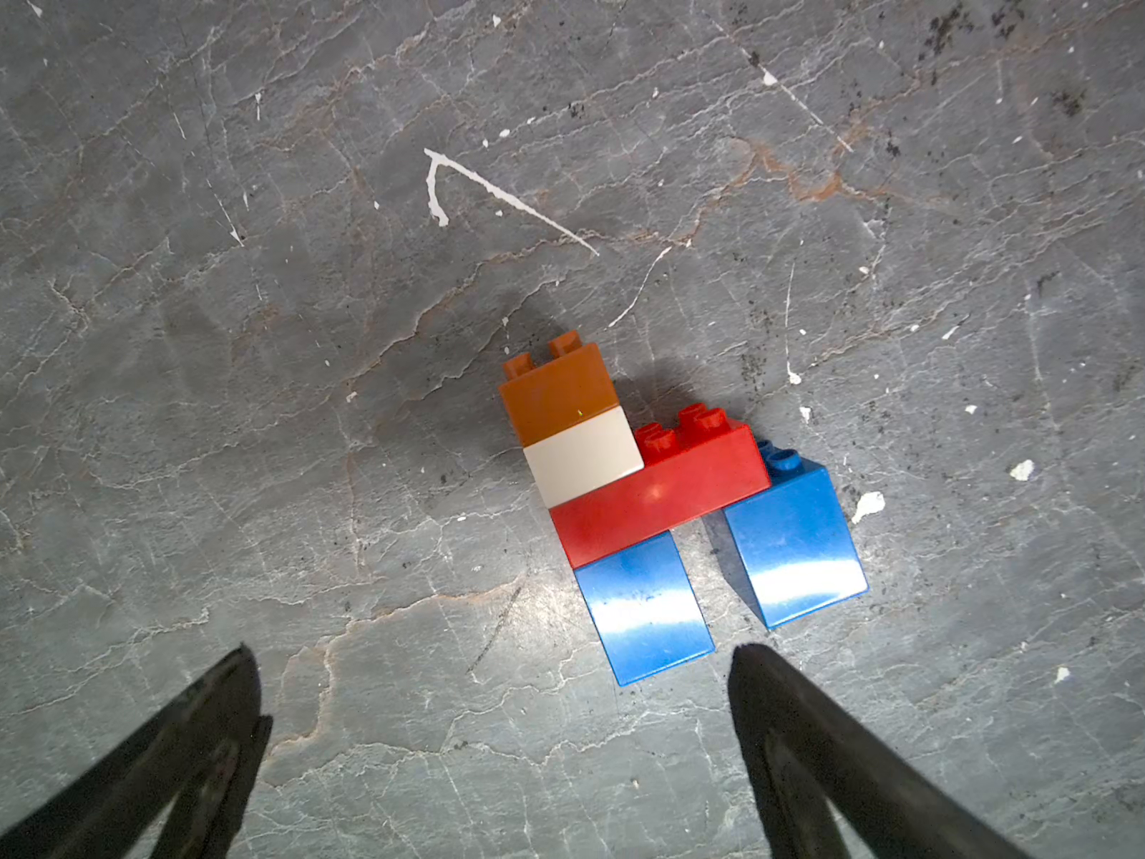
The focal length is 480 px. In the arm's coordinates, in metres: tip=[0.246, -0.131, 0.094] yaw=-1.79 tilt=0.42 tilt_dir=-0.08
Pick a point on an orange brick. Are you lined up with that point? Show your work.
Orange brick: at (561, 391)
Going straight down, the gripper lands at: (515, 547)
Offset right in the image ≈ 0.015 m
Offset up in the image ≈ 0.054 m
Image right, in the arm's axes = (cos(yaw), sin(yaw)) = (cos(-1.79), sin(-1.79)) = (-0.217, -0.976)
Image up, in the arm's axes = (-sin(yaw), cos(yaw)) = (0.976, -0.217)
Move = offset right × image right + offset up × image up = 0.015 × (-0.217, -0.976) + 0.054 × (0.976, -0.217) = (0.049, -0.026) m
Goal = tip + move = (0.246, -0.131) + (0.049, -0.026) = (0.295, -0.157) m
Distance to move = √(0.049² + (-0.026)²) = 0.055 m
Lined up (within 0.02 m)? 0.055 ≥ 0.02, so no
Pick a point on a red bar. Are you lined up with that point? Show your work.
Red bar: at (704, 463)
Going straight down, the gripper lands at: (515, 547)
Offset right in the image ≈ 0.056 m
Offset up in the image ≈ 0.034 m
Image right, in the arm's axes = (cos(yaw), sin(yaw)) = (cos(-1.79), sin(-1.79)) = (-0.217, -0.976)
Image up, in the arm's axes = (-sin(yaw), cos(yaw)) = (0.976, -0.217)
Move = offset right × image right + offset up × image up = 0.056 × (-0.217, -0.976) + 0.034 × (0.976, -0.217) = (0.021, -0.062) m
Goal = tip + move = (0.246, -0.131) + (0.021, -0.062) = (0.267, -0.193) m
Distance to move = √(0.021² + (-0.062)²) = 0.065 m
Lined up (within 0.02 m)? 0.065 ≥ 0.02, so no
